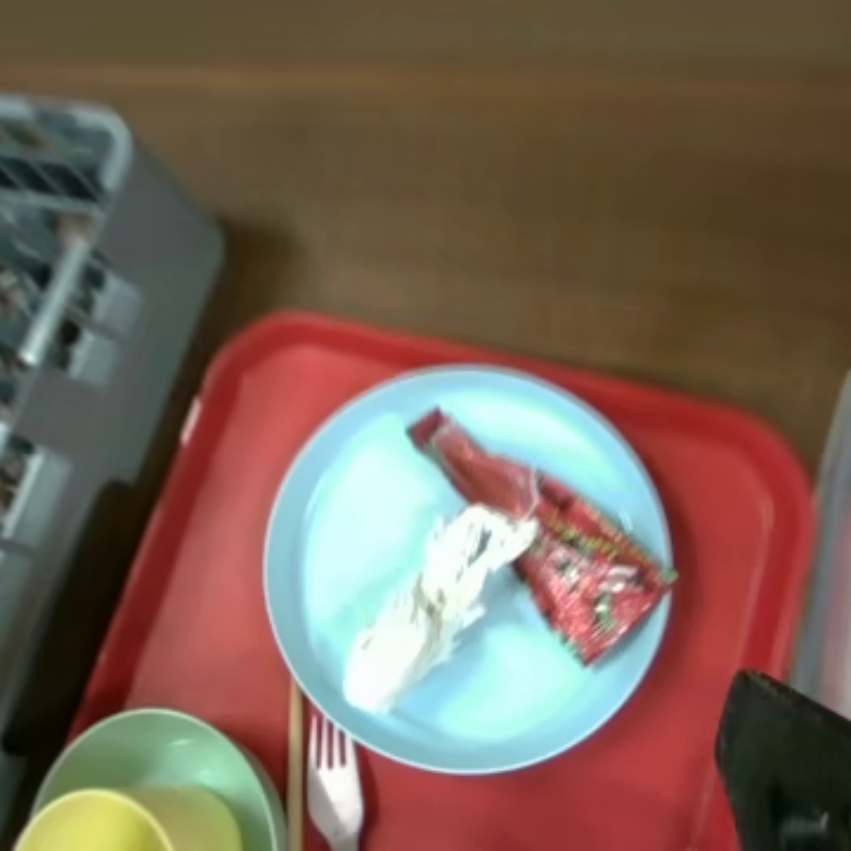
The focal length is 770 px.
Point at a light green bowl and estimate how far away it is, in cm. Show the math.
Pixel: (150, 748)
Edge pixels: (62, 755), (275, 791)
Size in pixels = √((275 - 62)² + (791 - 755)²) = 216 px
Actual size ≈ 9.8 cm
Distance from the camera = focal length · actual size / size in pixels = 770 · 9.8 / 216 = 34.9 cm
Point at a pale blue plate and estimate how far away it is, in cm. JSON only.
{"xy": [511, 700], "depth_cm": 34.1}
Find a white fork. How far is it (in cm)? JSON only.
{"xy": [334, 752], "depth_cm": 35.3}
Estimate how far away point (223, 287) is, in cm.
45.3
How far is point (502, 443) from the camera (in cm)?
36.9
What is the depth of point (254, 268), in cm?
45.1
